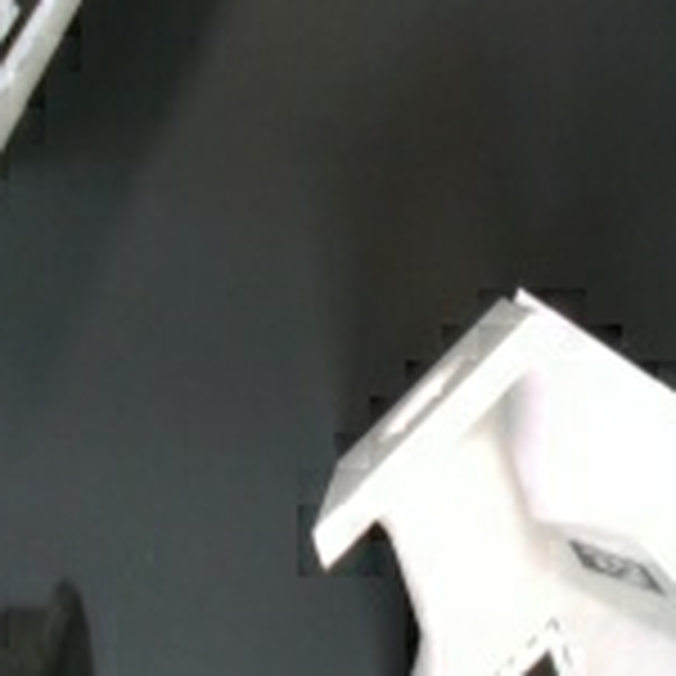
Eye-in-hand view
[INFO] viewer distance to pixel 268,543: 215 mm.
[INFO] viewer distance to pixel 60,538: 213 mm.
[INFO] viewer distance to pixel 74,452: 209 mm.
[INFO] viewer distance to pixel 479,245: 203 mm.
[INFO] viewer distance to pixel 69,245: 199 mm.
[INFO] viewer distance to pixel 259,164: 197 mm.
